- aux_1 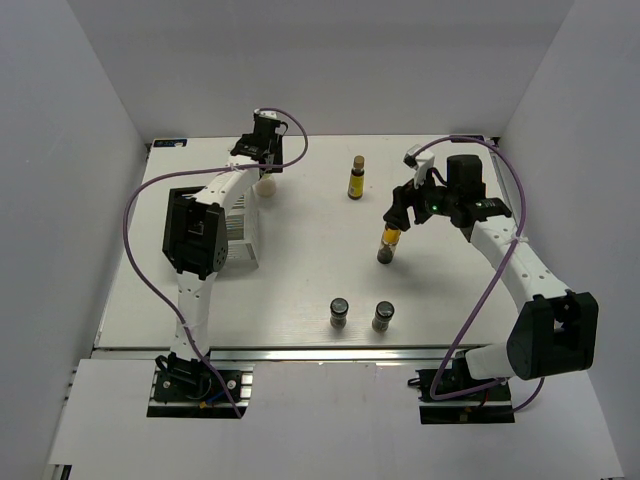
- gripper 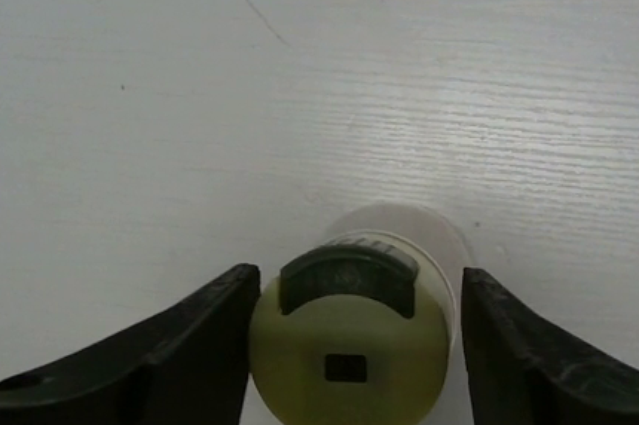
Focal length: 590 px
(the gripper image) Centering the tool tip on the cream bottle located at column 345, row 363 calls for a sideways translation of 0.2 cm left.
